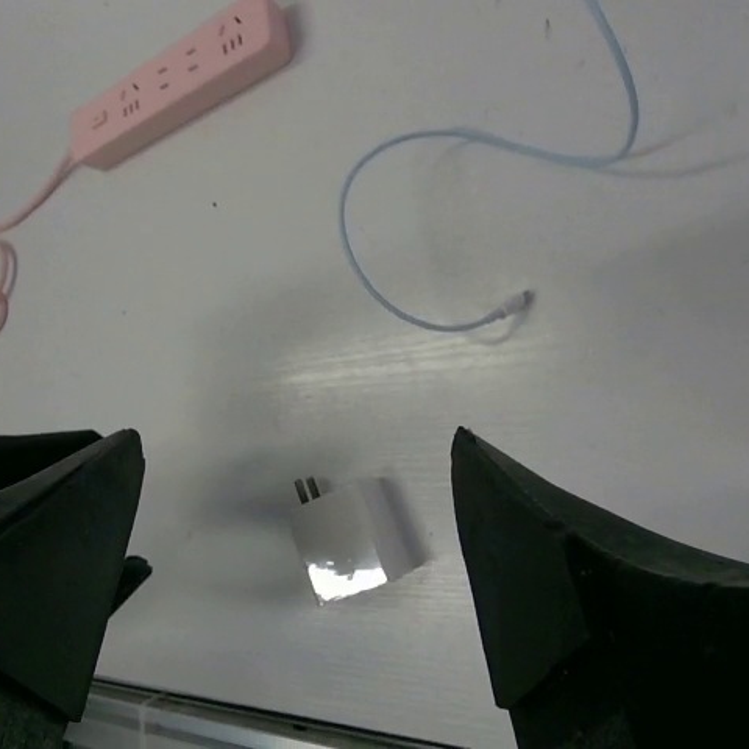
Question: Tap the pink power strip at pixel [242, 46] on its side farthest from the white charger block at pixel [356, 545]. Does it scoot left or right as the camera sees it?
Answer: Right.

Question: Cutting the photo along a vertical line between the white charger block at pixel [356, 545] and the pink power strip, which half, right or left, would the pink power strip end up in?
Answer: Left.

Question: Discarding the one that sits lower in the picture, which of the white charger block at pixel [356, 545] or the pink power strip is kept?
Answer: The pink power strip.

